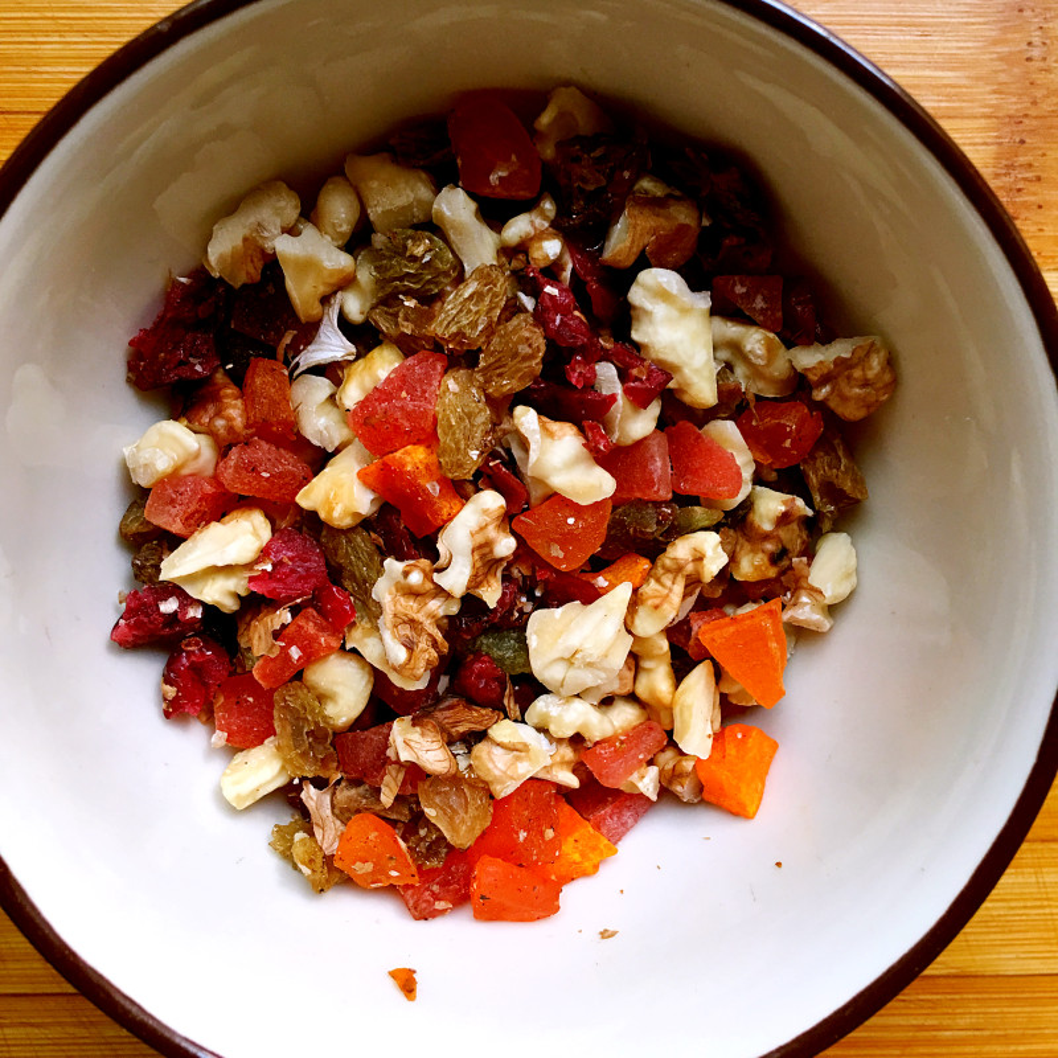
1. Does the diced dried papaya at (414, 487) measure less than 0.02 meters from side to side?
yes
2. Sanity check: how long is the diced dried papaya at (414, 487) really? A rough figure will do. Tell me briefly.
Best guess, 0.01 meters.
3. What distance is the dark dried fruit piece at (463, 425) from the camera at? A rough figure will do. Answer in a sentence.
It's 0.18 meters away.
